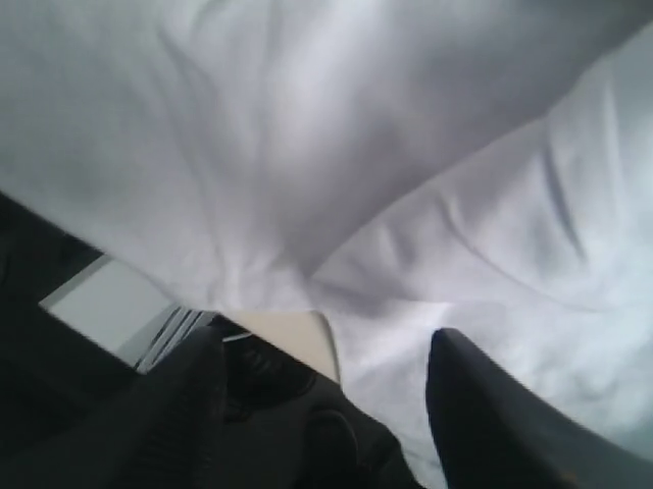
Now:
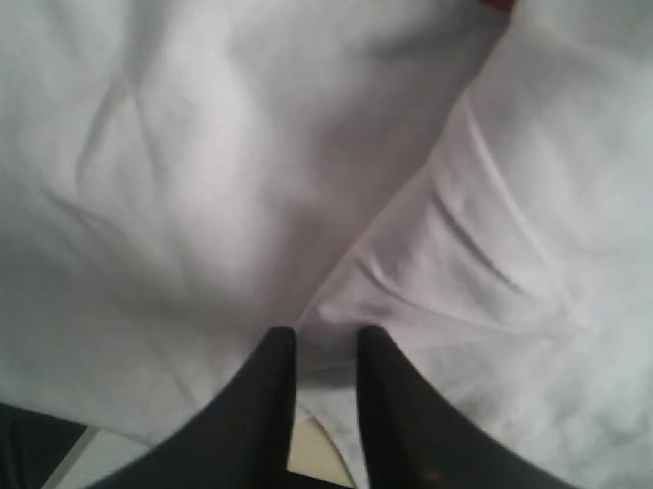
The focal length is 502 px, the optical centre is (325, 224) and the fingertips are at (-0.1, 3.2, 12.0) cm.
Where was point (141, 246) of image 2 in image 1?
[229, 110]
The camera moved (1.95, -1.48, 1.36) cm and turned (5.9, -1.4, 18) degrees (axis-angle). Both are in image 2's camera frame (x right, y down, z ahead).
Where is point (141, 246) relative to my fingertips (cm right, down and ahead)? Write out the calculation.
Same point in image 1: (229, 110)
Lens distortion: small
Without the rotation = (229, 110) rotated by (-5.9, 1.4, -18) degrees = (221, 195)
Shift in x = 221 − 141 = 80 px
Pixels from centre = 221 − 325 = -104 px
Depth = (focal length × move right − pixels from centre × move ahead) / shift = (502 × 1.95 − (-104) × 1.36) / 80 = (978.9 − (-141.44)) / 80 = 1120.34 / 80 = 14.0 cm
Right of the camera = (x − centre x) × depth / focal length = (141 − 325) × 14.0 / 502 = -5.1 cm
Down from the camera = (y − centre y) × depth / focal length = (246 − 224) × 14.0 / 502 = 0.6 cm
From the fingertips = (right, down, depth) − fingertips = (-5.1, 0.6, 14.0) − (-0.1, 3.2, 12.0) = (-5.0, -2.6, 2.0) cm
Between the fingers? no
